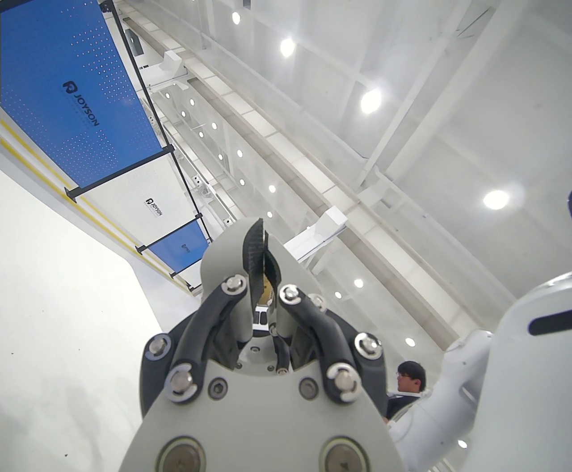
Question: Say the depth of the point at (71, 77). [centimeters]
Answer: 142.8 cm

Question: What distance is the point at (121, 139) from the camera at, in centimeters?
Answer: 200.2 cm

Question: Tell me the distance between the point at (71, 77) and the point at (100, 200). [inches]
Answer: 49.8 in

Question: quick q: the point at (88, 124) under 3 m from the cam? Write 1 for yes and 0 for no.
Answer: 1

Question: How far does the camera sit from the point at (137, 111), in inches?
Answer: 75.3 in

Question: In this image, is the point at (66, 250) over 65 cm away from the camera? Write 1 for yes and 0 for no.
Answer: 0

